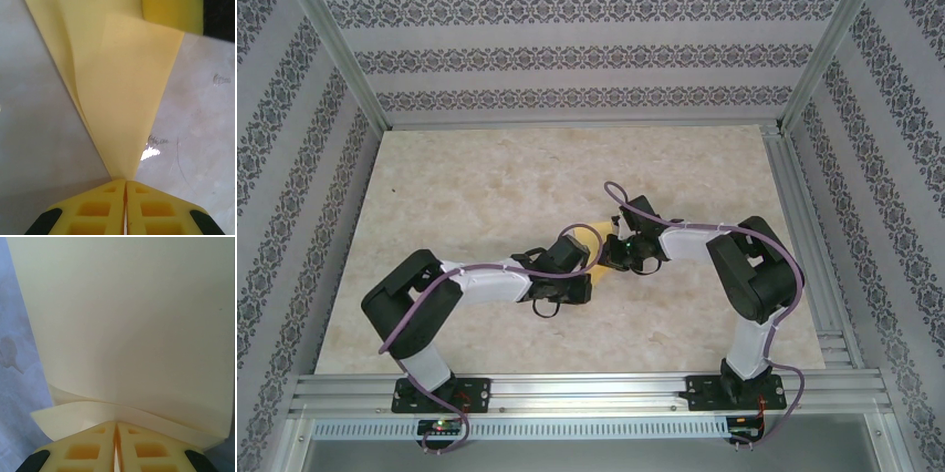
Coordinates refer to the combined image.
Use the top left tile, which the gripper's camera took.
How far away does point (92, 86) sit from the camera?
0.082m

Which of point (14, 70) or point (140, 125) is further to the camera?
point (140, 125)

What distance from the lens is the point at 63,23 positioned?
0.244 ft

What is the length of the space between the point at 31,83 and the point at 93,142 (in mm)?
35

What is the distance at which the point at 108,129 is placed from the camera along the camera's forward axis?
0.087 m

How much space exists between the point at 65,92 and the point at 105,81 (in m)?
0.017

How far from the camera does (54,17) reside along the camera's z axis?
0.073 m

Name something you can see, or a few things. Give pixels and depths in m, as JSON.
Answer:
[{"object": "pale table", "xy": [226, 161], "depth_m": 0.120}]

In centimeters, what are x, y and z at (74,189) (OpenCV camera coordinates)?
(-1.9, 3.2, 8.6)

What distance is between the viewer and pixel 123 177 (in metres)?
0.093

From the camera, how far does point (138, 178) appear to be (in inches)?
3.82

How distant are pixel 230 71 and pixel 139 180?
0.272 ft

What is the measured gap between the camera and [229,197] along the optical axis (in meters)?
0.126

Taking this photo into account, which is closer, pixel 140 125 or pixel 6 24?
pixel 6 24

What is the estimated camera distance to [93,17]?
78 millimetres

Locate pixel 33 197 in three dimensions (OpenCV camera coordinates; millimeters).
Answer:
(-34, 33, 79)

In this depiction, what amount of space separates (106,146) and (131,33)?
0.170 feet
